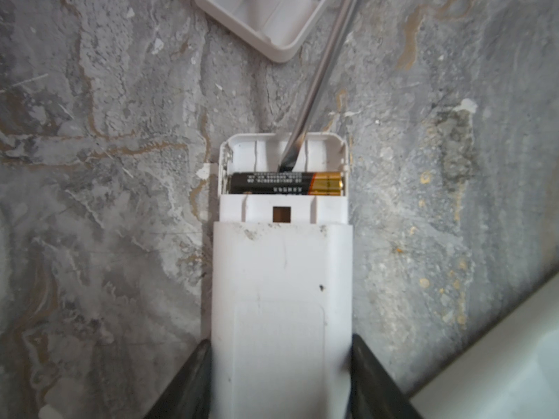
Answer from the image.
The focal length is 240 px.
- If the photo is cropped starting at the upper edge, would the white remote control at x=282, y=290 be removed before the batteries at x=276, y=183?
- no
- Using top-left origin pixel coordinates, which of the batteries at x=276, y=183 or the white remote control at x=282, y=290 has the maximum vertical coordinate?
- the white remote control
